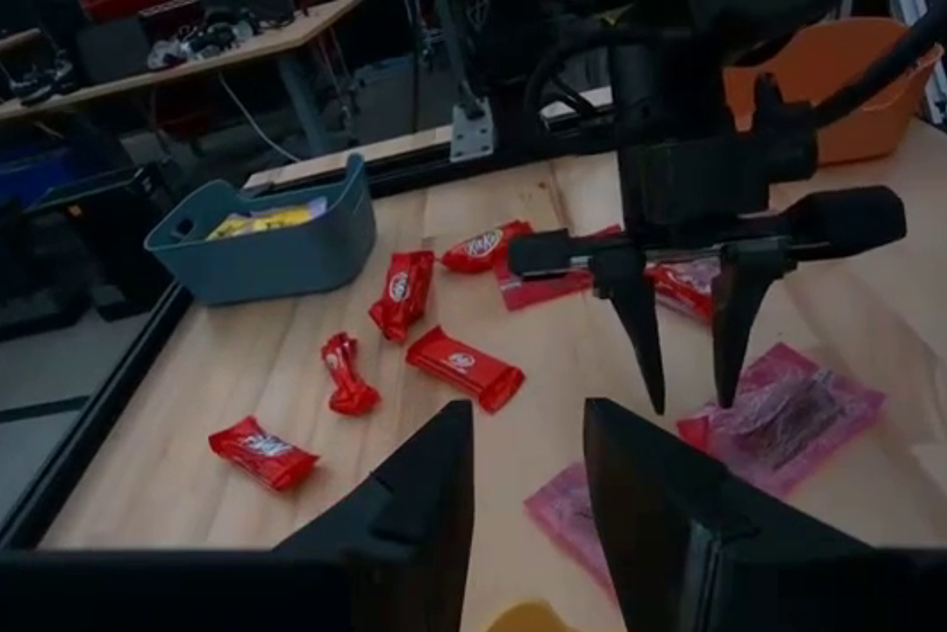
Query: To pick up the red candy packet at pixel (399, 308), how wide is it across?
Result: 3.5cm
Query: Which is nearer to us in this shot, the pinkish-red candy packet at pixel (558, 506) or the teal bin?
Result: The pinkish-red candy packet
